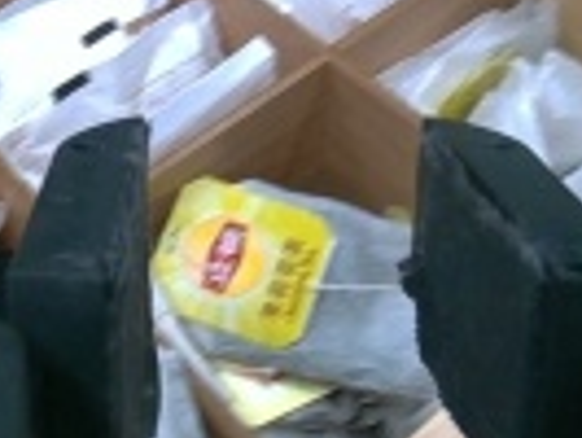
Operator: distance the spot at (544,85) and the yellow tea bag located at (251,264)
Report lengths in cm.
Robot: The distance is about 7.2 cm.
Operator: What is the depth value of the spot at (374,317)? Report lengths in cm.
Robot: Depth: 18.8 cm.
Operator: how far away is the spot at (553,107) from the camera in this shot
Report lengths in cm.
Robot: It's 20.1 cm away.
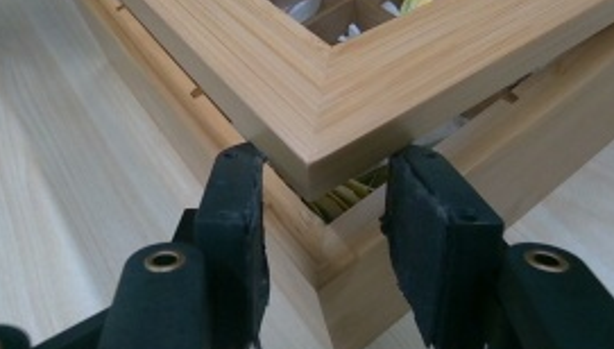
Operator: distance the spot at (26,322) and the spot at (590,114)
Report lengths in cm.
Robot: The distance is about 23.4 cm.
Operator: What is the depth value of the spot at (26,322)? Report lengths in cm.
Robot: Depth: 20.5 cm.
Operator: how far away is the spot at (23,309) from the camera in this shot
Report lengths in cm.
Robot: It's 20.9 cm away.
